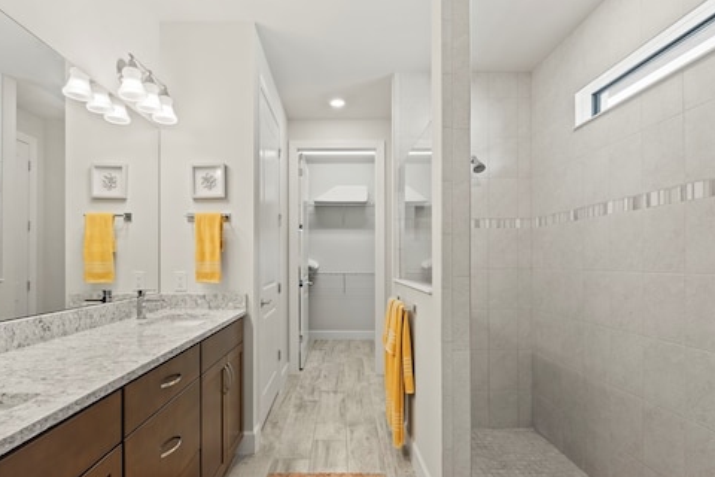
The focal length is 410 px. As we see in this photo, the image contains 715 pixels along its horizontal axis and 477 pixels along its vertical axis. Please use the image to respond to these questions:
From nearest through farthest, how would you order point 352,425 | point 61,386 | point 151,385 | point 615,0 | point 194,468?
point 61,386 < point 151,385 < point 194,468 < point 615,0 < point 352,425

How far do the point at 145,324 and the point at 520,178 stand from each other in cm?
260

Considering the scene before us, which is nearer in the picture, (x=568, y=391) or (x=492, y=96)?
(x=568, y=391)

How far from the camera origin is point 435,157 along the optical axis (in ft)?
6.09

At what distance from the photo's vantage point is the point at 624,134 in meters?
2.13

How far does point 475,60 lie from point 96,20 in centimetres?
231

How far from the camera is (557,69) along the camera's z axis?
9.06ft

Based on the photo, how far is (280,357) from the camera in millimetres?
3538

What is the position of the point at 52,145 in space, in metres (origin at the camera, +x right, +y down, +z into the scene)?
(-1.26, -0.38, 1.64)

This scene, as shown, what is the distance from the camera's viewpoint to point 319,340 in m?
5.82

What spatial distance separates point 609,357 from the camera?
7.11 feet

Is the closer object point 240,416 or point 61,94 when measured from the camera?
point 61,94

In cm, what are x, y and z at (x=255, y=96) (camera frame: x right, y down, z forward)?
(-64, -87, 254)

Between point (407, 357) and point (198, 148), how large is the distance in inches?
69.3

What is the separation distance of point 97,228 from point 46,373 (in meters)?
1.11

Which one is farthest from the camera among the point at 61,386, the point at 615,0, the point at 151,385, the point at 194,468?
the point at 615,0

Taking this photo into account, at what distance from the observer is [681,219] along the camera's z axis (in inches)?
69.2

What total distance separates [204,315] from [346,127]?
266cm

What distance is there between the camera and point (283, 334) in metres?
3.78

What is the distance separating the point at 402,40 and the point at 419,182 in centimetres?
112

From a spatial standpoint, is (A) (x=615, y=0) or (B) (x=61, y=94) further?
(A) (x=615, y=0)

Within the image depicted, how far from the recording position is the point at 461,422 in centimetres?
171

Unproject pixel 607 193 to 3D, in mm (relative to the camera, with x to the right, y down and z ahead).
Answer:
(1318, -235, 2255)
